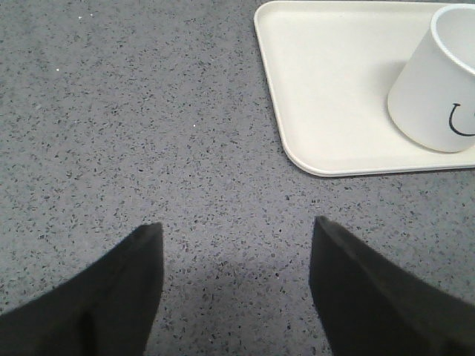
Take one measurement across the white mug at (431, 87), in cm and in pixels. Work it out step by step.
Real size ≈ 10.4 cm
Edges: (431, 21), (431, 147)
Apparent size = 147 − 21 = 126 px
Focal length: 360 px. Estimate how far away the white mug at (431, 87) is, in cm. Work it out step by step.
Depth = focal length × real size ÷ apparent size = 360 × 10.4 ÷ 126 = 29.7 cm
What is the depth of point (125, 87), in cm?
32.4
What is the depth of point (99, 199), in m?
0.265
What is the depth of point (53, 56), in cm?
33.4
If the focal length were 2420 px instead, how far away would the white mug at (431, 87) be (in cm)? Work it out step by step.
Depth = focal length × real size ÷ apparent size = 2420 × 10.4 ÷ 126 = 199.7 cm
